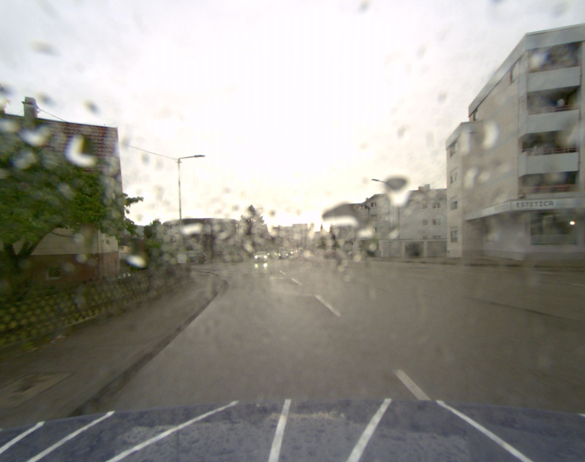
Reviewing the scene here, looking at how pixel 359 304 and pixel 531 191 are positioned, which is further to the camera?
pixel 531 191

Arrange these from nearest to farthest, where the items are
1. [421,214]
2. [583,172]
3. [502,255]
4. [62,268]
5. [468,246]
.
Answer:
[62,268] < [583,172] < [502,255] < [468,246] < [421,214]

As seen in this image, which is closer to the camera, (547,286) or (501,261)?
(547,286)

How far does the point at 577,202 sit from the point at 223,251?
51.7 metres

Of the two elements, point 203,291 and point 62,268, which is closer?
point 203,291

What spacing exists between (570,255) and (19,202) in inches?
1117

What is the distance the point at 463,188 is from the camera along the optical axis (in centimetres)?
2803

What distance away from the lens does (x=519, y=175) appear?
2154cm

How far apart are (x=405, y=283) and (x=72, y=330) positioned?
11.1 metres

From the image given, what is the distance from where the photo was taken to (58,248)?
526 inches

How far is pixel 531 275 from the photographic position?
13.9 meters

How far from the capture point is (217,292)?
436 inches

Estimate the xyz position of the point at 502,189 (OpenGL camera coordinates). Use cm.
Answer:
(1674, 320, -2414)

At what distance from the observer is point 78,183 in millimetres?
9730

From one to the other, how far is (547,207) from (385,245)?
71.3 ft

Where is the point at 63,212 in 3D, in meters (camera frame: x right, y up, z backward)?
(-6.29, 0.47, -8.08)

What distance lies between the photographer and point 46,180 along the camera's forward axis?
31.0 feet

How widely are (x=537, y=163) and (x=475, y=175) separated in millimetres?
7404

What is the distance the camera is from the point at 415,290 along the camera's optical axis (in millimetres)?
10265

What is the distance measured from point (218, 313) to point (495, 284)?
9.99 metres

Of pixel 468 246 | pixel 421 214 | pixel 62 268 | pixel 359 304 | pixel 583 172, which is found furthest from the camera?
pixel 421 214

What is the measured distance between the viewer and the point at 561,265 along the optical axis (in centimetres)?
1631

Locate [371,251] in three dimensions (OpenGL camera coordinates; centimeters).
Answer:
(1218, -329, -4576)
